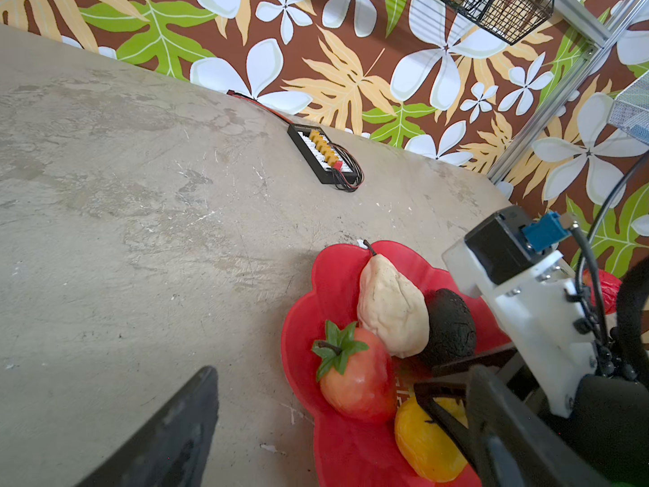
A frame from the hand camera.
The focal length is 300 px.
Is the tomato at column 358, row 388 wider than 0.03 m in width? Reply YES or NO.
YES
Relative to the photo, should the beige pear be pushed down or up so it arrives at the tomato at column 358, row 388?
down
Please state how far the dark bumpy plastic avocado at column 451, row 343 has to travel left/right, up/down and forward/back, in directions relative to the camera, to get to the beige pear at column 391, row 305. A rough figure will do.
0.06 m left, 0.04 m up, 0.01 m back
